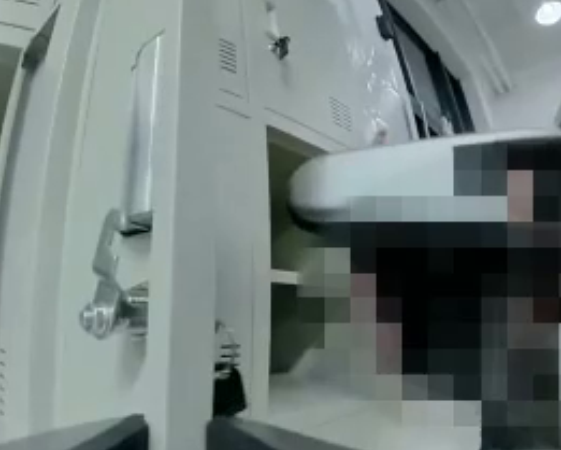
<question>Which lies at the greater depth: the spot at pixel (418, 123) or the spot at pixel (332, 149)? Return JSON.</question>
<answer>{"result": "spot at pixel (418, 123)"}</answer>
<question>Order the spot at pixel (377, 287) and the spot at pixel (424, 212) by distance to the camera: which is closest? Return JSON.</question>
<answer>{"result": "spot at pixel (424, 212)"}</answer>
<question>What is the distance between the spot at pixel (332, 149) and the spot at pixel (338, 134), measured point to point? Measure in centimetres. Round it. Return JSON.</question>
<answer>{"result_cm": 5}</answer>
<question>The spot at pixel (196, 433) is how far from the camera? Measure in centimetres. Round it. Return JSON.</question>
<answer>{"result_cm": 9}</answer>
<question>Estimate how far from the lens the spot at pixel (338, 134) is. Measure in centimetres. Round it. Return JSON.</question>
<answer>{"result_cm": 64}</answer>
